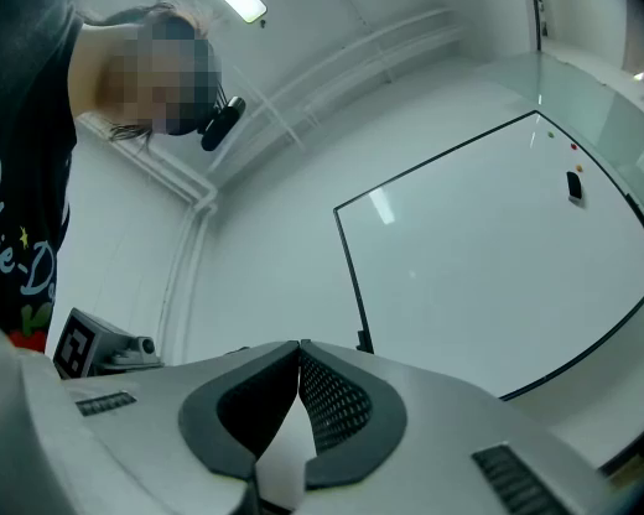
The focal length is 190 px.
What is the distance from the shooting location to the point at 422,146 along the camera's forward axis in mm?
1162

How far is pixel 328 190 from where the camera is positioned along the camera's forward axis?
1443 mm

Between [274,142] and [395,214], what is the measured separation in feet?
6.937

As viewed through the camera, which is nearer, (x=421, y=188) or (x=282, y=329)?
(x=421, y=188)

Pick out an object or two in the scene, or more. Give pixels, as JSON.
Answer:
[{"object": "whiteboard", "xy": [500, 265]}]

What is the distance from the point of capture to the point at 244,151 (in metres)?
1.948

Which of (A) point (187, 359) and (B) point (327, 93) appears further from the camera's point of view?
(B) point (327, 93)

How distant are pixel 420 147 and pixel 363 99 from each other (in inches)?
49.52

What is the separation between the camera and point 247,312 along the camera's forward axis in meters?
1.348

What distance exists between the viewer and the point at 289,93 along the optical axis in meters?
1.635

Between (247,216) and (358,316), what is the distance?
5.184 ft

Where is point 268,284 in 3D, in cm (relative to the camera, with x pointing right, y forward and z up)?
(-40.0, 135.6, -20.3)

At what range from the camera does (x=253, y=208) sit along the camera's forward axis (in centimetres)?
190.7

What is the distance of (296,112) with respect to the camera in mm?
1590

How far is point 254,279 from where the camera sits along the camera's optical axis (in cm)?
145.0

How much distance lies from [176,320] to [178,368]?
1.772 metres

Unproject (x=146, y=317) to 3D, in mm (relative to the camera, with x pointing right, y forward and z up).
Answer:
(-1333, 1062, -490)

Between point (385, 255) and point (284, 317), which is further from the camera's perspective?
point (284, 317)
